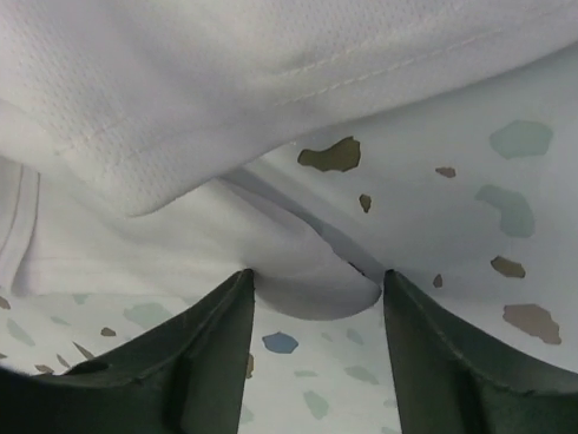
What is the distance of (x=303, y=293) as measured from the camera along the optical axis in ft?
0.512

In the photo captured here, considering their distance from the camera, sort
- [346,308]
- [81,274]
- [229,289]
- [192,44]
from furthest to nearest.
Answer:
[81,274] > [346,308] > [229,289] > [192,44]

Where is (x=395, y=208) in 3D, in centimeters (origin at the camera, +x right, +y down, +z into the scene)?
(3.1, -0.3, 13.4)

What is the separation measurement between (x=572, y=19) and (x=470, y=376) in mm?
73

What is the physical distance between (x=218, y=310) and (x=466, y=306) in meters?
0.081

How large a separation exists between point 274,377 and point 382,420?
49mm

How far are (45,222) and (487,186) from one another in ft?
0.560

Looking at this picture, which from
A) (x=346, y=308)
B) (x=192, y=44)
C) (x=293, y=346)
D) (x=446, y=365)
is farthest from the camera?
(x=293, y=346)

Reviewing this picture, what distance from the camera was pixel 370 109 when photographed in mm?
106

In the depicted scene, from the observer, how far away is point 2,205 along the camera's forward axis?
0.657ft

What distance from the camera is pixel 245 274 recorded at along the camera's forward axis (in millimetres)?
143

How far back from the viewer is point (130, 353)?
8.3 centimetres

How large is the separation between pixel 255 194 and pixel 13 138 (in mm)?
70

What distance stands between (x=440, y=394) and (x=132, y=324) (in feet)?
0.561

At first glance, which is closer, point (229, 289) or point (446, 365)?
point (446, 365)

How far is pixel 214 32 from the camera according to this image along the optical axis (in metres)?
0.100

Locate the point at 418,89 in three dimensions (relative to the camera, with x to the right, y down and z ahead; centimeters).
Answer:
(2.9, -2.8, 10.1)

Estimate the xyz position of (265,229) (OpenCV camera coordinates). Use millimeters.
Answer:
(-7, 4, 145)

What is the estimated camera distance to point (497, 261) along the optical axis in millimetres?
131

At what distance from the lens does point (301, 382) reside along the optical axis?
19.5cm

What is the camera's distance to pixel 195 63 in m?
0.101

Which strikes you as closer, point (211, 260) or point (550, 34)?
point (550, 34)

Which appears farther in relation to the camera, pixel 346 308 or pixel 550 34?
pixel 346 308
